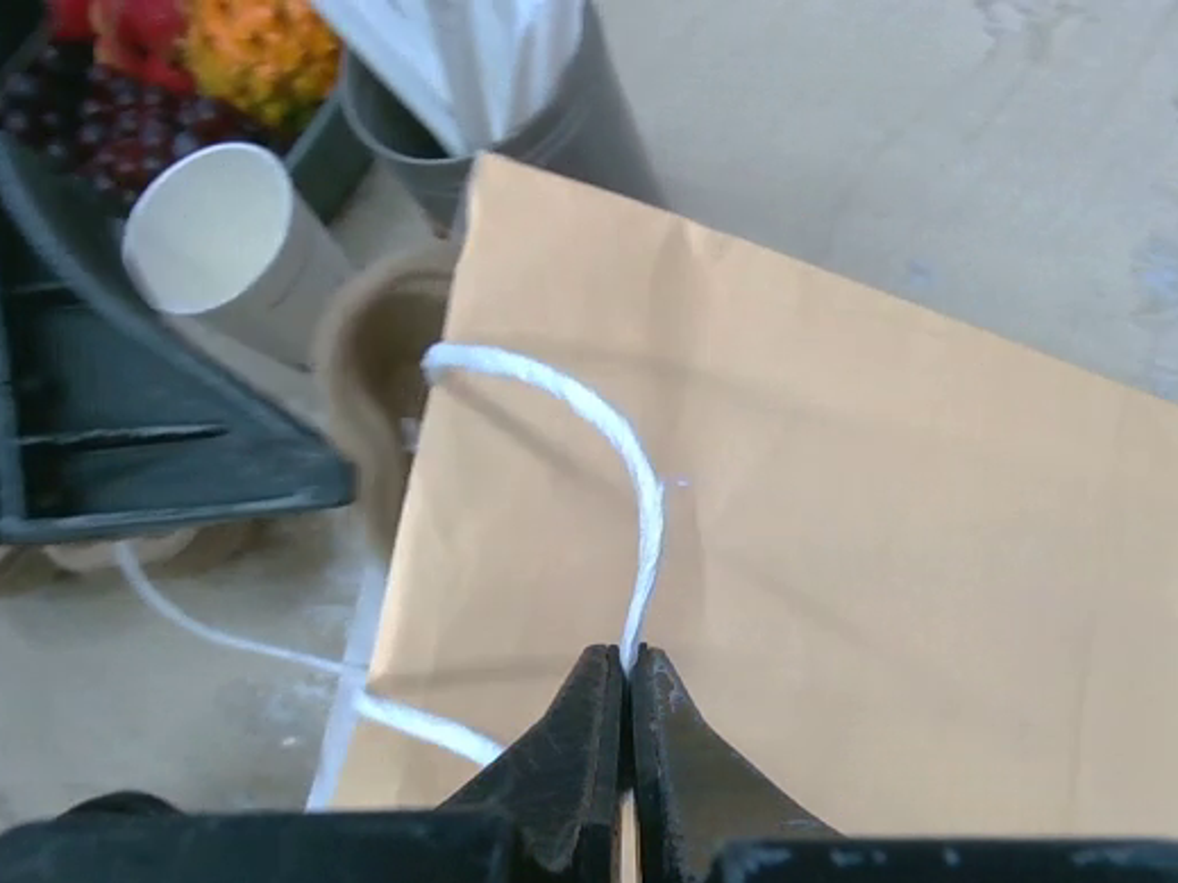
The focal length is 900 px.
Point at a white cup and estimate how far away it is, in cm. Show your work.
Position in the image: (223, 248)
Edges: (204, 324), (278, 160)
Size in the image = sqrt((278 - 204)**2 + (324 - 160)**2) = 180 px
Physical size ~ 8.3 cm
Distance from the camera = focal length * physical size / size in the image = 900 * 8.3 / 180 = 41.5 cm
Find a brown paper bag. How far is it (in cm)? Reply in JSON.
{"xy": [940, 600], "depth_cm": 23.1}
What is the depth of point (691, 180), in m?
0.482
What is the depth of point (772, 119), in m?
0.478
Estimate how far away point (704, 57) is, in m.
0.496
